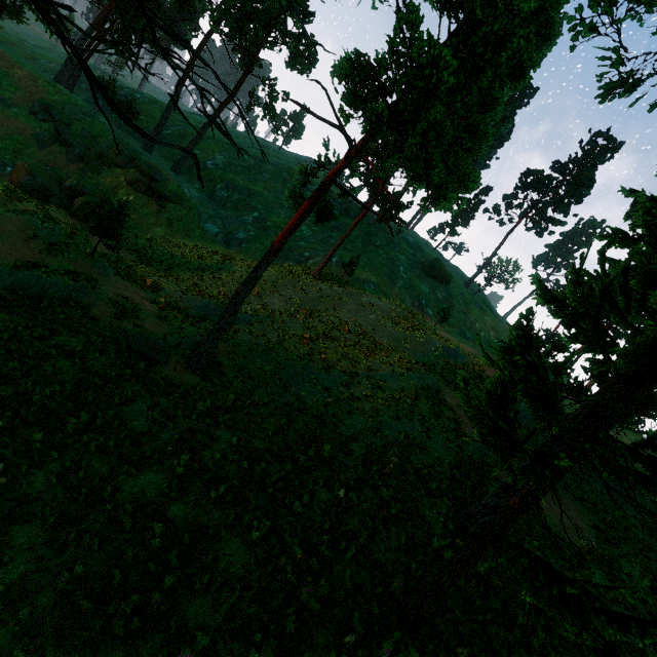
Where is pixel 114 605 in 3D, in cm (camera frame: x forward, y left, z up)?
(580, 378, -488)

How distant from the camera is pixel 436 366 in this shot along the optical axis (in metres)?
25.5

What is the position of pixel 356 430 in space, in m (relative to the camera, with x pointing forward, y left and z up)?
(14.62, -1.26, -4.55)

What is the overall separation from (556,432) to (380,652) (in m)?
5.61

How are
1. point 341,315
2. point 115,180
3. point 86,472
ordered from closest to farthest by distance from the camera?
point 86,472, point 341,315, point 115,180

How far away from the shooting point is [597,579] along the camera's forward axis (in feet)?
37.8

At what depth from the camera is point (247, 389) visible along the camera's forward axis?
1538cm

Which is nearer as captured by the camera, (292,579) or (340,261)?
(292,579)

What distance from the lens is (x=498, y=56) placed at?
9.56m

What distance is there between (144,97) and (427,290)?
194 feet

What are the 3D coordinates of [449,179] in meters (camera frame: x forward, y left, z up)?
(11.37, -4.17, 5.17)

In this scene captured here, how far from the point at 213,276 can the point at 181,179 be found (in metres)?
21.6

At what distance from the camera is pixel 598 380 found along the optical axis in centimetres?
1944

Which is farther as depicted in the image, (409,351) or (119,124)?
(119,124)

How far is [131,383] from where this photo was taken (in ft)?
40.5

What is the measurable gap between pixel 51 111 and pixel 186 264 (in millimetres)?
20737

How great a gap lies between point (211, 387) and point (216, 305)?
9125 millimetres

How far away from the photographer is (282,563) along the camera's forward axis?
736 cm

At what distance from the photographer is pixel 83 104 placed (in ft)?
117

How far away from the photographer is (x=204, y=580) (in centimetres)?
657

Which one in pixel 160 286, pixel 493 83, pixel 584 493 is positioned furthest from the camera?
pixel 160 286

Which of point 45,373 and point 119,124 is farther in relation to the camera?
point 119,124

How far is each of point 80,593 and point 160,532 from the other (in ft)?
5.02
